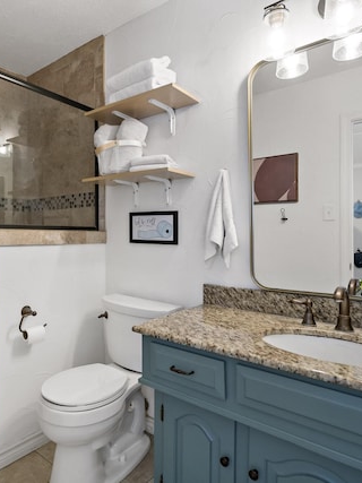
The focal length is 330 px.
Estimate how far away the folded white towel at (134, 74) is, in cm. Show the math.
Endpoints: (105, 85), (170, 59)
True size: about 37.0 cm
Size in the image = sqrt((170 - 105)^2 + (85 - 59)^2) = 70 px
Depth = focal length * true size / size in the image = 330 * 37.0 / 70 = 174.4 cm
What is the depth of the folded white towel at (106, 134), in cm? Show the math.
Endpoints: (93, 139), (118, 128)
True size: about 16.2 cm
Size in the image = sqrt((118 - 93)^2 + (139 - 128)^2) = 27 px
Depth = focal length * true size / size in the image = 330 * 16.2 / 27 = 198.0 cm
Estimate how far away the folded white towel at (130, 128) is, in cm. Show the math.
Endpoints: (117, 131), (148, 131)
True size: about 17.6 cm
Size in the image = 148 - 117 = 31 px
Depth = focal length * true size / size in the image = 330 * 17.6 / 31 = 187.4 cm
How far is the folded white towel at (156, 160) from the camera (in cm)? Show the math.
Endpoints: (130, 164), (176, 163)
True size: about 23.5 cm
Size in the image = sqrt((176 - 130)^2 + (164 - 163)^2) = 46 px
Depth = focal length * true size / size in the image = 330 * 23.5 / 46 = 168.6 cm
